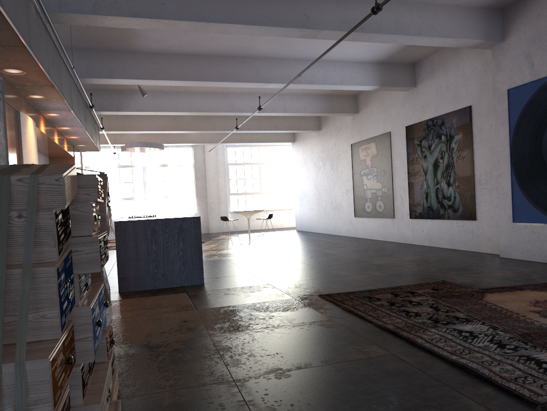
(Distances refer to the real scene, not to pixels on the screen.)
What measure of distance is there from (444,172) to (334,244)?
3.36 m

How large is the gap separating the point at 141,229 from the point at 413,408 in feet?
16.1

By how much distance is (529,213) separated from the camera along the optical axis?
7.23 m

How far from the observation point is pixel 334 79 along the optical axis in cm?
978

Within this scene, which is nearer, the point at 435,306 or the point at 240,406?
the point at 240,406

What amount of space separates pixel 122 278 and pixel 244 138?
12.2 meters

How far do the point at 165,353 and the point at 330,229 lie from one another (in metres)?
12.2

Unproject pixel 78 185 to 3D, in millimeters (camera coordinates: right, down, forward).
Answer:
(-921, -130, 2027)

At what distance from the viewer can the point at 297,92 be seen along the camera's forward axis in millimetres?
12432

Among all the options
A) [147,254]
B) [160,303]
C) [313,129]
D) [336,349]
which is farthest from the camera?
[313,129]

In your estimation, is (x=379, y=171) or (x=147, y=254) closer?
(x=147, y=254)

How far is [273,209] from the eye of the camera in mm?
21353

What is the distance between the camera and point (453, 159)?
928cm

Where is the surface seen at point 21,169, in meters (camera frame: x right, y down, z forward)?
(-0.98, -0.17, 1.70)

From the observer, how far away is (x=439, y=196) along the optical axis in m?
9.77

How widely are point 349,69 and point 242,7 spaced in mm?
4076

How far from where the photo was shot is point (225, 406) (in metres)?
2.55

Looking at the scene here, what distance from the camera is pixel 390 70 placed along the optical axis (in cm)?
1018

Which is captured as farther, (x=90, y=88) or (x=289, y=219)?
(x=289, y=219)

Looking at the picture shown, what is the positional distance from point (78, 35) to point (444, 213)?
7.43m

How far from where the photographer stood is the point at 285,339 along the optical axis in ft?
12.3

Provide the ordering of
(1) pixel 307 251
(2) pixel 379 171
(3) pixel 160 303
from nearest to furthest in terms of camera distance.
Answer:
(3) pixel 160 303 < (1) pixel 307 251 < (2) pixel 379 171

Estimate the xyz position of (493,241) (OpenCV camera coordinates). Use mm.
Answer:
(3528, 453, 8335)
